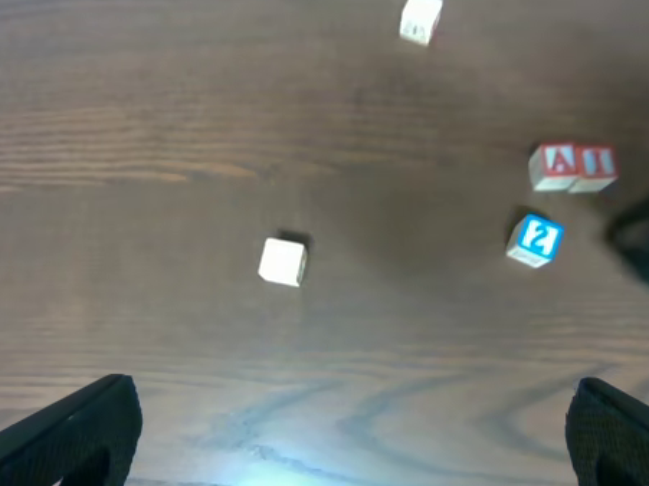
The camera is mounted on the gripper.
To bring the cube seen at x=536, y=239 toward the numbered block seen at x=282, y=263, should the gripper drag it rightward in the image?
no
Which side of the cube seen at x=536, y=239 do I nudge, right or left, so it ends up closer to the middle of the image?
right
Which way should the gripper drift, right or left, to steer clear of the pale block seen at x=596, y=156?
left
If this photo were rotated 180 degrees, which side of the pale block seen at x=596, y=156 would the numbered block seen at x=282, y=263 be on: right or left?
right
